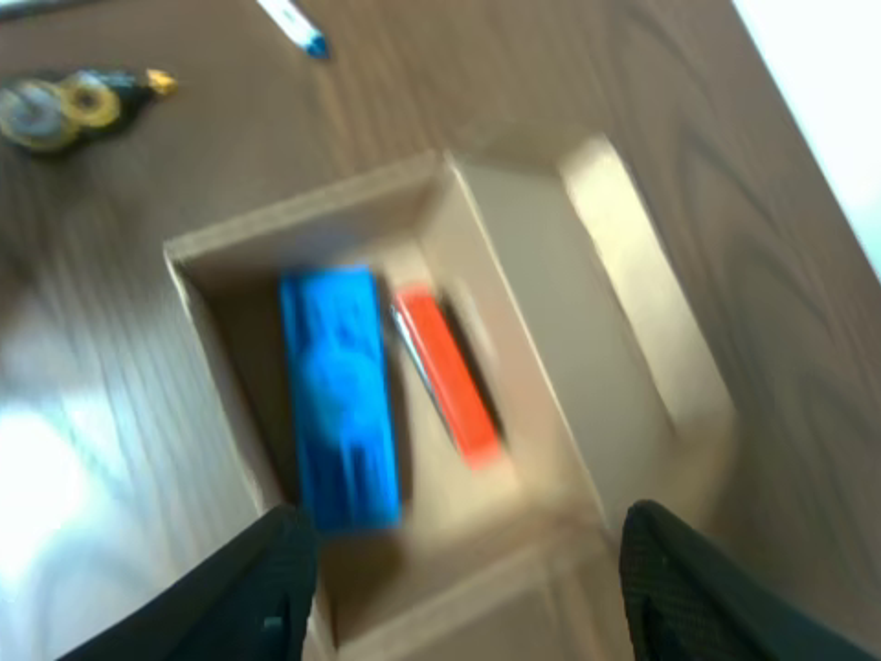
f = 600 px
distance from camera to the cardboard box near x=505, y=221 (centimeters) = 30.6
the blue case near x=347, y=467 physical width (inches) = 2.0
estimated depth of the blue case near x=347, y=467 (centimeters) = 32.8
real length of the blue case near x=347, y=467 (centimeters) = 14.8
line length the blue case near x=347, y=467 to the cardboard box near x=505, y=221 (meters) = 0.158
